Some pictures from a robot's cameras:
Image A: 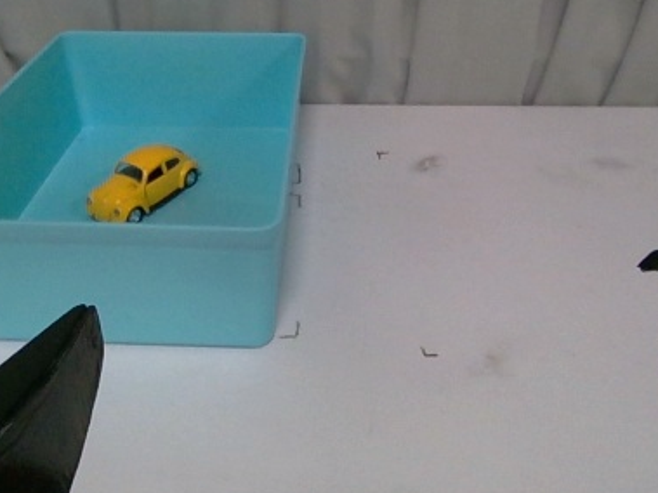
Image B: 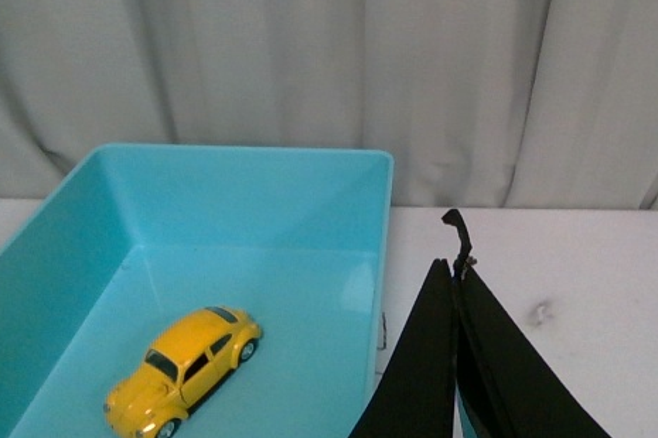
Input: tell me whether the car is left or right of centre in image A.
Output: Left.
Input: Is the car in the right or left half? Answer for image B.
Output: Left.
